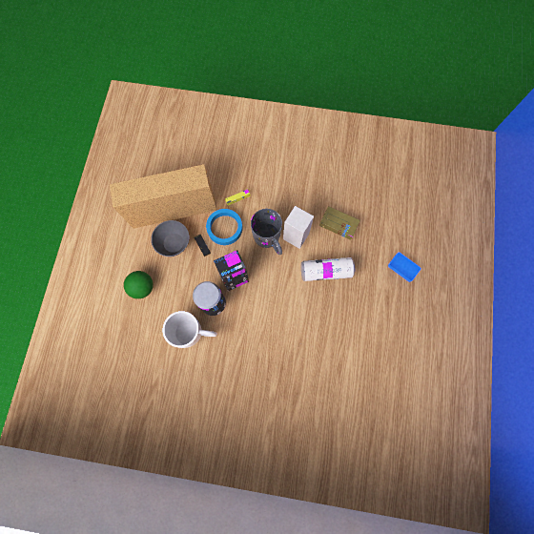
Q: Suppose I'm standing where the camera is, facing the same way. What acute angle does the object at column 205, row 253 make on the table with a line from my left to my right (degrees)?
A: 61
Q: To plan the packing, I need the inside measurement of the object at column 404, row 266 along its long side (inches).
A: 2.7
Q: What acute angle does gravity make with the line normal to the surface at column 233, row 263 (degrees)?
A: 0
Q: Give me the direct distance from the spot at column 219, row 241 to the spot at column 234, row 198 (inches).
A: 5.2
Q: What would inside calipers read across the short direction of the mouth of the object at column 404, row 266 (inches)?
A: 1.7
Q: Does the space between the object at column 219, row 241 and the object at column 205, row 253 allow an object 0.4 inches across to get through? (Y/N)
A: Y
